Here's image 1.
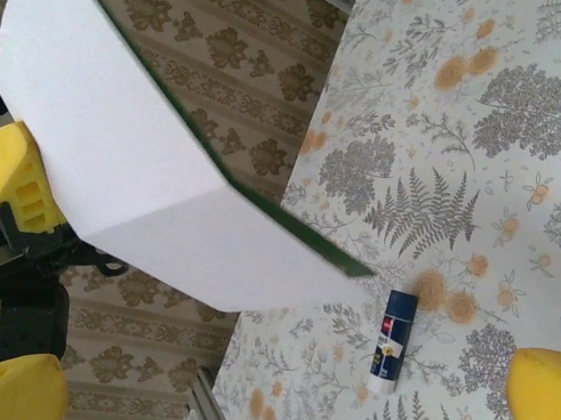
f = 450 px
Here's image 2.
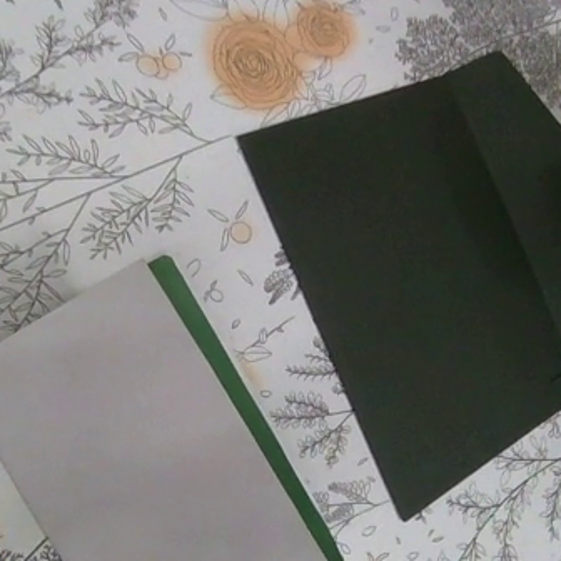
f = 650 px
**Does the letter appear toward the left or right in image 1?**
Left

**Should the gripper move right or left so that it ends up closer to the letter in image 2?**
Left

